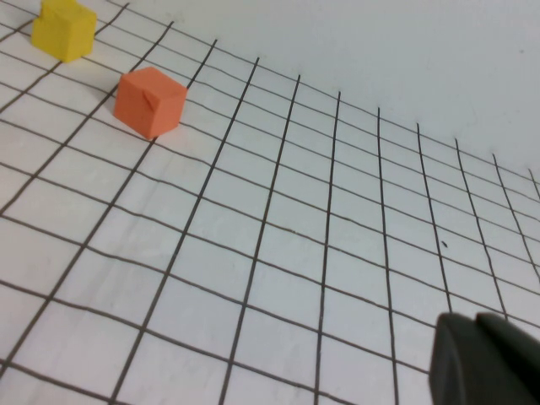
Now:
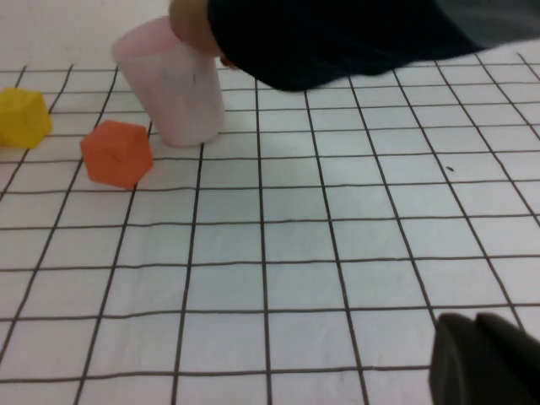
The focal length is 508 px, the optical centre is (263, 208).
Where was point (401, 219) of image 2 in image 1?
[389, 271]
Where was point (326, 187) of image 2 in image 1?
[331, 214]
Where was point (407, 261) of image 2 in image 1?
[385, 310]
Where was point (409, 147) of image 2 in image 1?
[414, 210]
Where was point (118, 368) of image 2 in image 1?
[87, 302]
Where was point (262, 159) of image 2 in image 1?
[280, 164]
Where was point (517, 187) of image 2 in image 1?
[497, 284]
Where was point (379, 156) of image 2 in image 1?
[385, 207]
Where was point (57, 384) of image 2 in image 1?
[21, 294]
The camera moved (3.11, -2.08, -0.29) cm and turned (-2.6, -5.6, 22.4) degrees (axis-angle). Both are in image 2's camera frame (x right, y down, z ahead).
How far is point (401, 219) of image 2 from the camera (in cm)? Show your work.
Same point in image 1: (389, 271)
Lens distortion: small
Without the rotation = (389, 271) rotated by (2.6, 5.6, -22.4) degrees = (452, 186)
Parallax in x = 452 - 401 = 51 px
Pixels from centre = 452 - 263 = 189 px
Depth = (focal length * move right - pixels from centre * move ahead) / parallax = (508 * 3.11 - 189 * (-0.29)) / 51 = (1579.88 - (-54.81)) / 51 = 1634.69 / 51 = 32.1 cm
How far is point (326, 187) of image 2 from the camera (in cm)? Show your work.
Same point in image 1: (331, 214)
Lens distortion: small
Without the rotation = (331, 214) rotated by (2.6, 5.6, -22.4) degrees = (374, 155)
Parallax in x = 374 - 326 = 48 px
Pixels from centre = 374 - 263 = 111 px
Depth = (focal length * move right - pixels from centre * move ahead) / parallax = (508 * 3.11 - 111 * (-0.29)) / 48 = (1579.88 - (-32.19)) / 48 = 1612.07 / 48 = 33.6 cm
